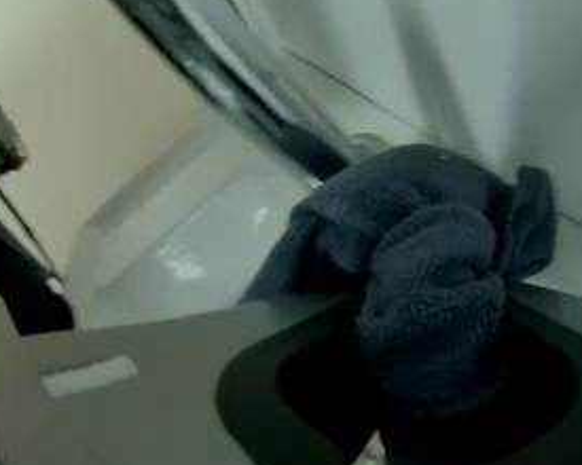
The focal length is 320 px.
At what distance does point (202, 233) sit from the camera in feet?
1.458

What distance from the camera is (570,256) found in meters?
0.117

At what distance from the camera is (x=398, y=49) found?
14.2 cm

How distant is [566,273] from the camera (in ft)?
0.412

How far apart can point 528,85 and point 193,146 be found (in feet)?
1.721

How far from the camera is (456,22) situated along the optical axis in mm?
86

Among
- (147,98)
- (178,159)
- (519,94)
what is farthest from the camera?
(147,98)

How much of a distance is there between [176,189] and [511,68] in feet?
1.631

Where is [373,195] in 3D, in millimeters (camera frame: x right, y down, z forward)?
(24, -11, 97)

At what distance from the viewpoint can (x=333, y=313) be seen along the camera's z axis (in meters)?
0.093

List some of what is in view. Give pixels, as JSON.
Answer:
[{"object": "bunched dark blue cloth", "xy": [432, 267]}]

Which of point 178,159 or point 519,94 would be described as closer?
point 519,94

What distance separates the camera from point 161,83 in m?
0.778

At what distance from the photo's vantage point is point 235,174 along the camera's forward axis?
0.438 metres

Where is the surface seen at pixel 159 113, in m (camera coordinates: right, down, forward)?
(-0.337, -0.266, 0.802)

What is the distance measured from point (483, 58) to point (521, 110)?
1.00 inches

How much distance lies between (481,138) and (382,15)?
83 mm

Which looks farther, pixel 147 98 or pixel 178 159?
pixel 147 98
